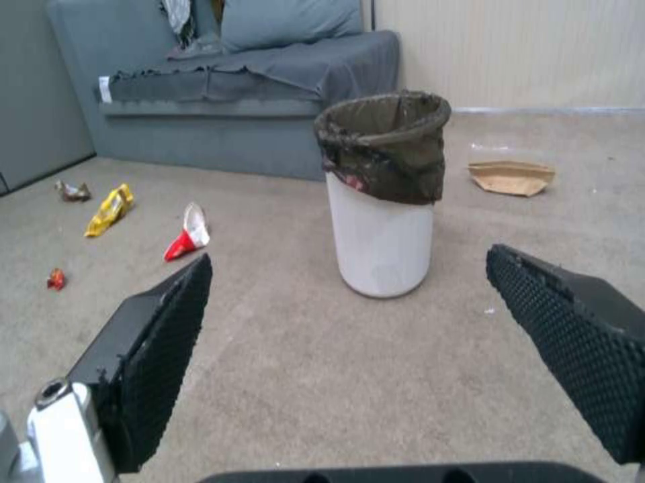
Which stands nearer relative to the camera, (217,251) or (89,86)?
(217,251)

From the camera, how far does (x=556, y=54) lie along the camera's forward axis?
4.287ft

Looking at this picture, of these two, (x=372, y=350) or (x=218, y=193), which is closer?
(x=372, y=350)

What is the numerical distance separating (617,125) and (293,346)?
4.515 ft

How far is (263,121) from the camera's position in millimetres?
1110

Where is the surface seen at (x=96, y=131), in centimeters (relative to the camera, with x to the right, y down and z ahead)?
(-111.7, -42.4, 159.3)

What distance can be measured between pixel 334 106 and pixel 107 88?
1230mm

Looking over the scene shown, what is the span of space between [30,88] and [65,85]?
0.438ft

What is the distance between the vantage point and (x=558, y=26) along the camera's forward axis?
4.174 ft

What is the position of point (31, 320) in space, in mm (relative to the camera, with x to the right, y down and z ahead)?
(-639, 122, 708)

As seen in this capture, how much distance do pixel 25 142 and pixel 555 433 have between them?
1994mm

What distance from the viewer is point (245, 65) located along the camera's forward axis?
1055mm

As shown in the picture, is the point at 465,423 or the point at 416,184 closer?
the point at 465,423

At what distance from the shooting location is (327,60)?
3.114ft

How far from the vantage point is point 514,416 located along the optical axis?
424mm

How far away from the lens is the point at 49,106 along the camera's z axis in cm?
149.3

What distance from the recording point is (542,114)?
1373 mm

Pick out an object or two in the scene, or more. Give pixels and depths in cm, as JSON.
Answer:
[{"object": "yellow wrapper", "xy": [109, 209], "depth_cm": 103.0}, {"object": "tan paper tray", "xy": [512, 177], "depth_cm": 91.5}, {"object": "crushed red-and-white cup", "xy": [188, 233], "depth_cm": 82.0}, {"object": "trash bin", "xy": [383, 194], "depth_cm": 53.4}]
